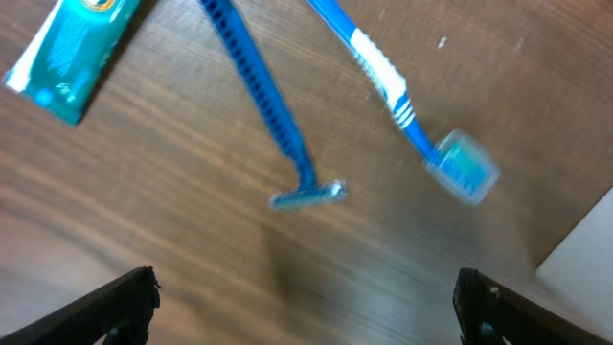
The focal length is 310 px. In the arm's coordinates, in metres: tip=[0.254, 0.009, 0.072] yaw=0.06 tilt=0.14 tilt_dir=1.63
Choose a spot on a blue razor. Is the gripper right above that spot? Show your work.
Blue razor: pixel (273, 114)
Going straight down, the gripper lands at: (306, 188)
Error right in the image ~ -0.018 m
Error up in the image ~ 0.041 m
Image right, in the arm's axes = (cos(yaw), sin(yaw)) = (cos(0.06), sin(0.06)) = (0.998, 0.060)
Image up, in the arm's axes = (-sin(yaw), cos(yaw)) = (-0.060, 0.998)
Move = error right * image right + error up * image up = -0.018 * (0.998, 0.060) + 0.041 * (-0.060, 0.998) = (-0.020, 0.040) m
New position = tip + move = (0.254, 0.009) + (-0.020, 0.040) = (0.234, 0.049) m
Distance to move = sqrt((-0.020)**2 + 0.040**2) = 0.045 m
Lined up (within 0.02 m)? 0.045 >= 0.02, so no
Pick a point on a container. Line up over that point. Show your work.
Container: pixel (585, 251)
Going straight down, the gripper lands at: (306, 188)
Error right in the image ~ 0.170 m
Error up in the image ~ -0.040 m
Image right, in the arm's axes = (cos(yaw), sin(yaw)) = (cos(0.06), sin(0.06)) = (0.998, 0.060)
Image up, in the arm's axes = (-sin(yaw), cos(yaw)) = (-0.060, 0.998)
Move = error right * image right + error up * image up = 0.170 * (0.998, 0.060) + (-0.040) * (-0.060, 0.998) = (0.172, -0.030) m
New position = tip + move = (0.254, 0.009) + (0.172, -0.030) = (0.426, -0.021) m
Distance to move = sqrt(0.172**2 + (-0.030)**2) = 0.175 m
Lined up to begin with (within 0.02 m)? 0.175 >= 0.02, so no
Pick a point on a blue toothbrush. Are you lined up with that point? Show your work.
Blue toothbrush: pixel (403, 110)
Going straight down, the gripper lands at: (306, 188)
Error right in the image ~ 0.047 m
Error up in the image ~ 0.044 m
Image right, in the arm's axes = (cos(yaw), sin(yaw)) = (cos(0.06), sin(0.06)) = (0.998, 0.060)
Image up, in the arm's axes = (-sin(yaw), cos(yaw)) = (-0.060, 0.998)
Move = error right * image right + error up * image up = 0.047 * (0.998, 0.060) + 0.044 * (-0.060, 0.998) = (0.044, 0.047) m
New position = tip + move = (0.254, 0.009) + (0.044, 0.047) = (0.298, 0.056) m
Distance to move = sqrt(0.044**2 + 0.047**2) = 0.064 m
Lined up (within 0.02 m)? 0.064 >= 0.02, so no
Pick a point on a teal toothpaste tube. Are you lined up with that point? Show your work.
Teal toothpaste tube: pixel (71, 48)
Going straight down, the gripper lands at: (306, 188)
Error right in the image ~ -0.109 m
Error up in the image ~ 0.072 m
Image right, in the arm's axes = (cos(yaw), sin(yaw)) = (cos(0.06), sin(0.06)) = (0.998, 0.060)
Image up, in the arm's axes = (-sin(yaw), cos(yaw)) = (-0.060, 0.998)
Move = error right * image right + error up * image up = -0.109 * (0.998, 0.060) + 0.072 * (-0.060, 0.998) = (-0.113, 0.065) m
New position = tip + move = (0.254, 0.009) + (-0.113, 0.065) = (0.141, 0.074) m
Distance to move = sqrt((-0.113)**2 + 0.065**2) = 0.130 m
Lined up (within 0.02 m)? 0.130 >= 0.02, so no
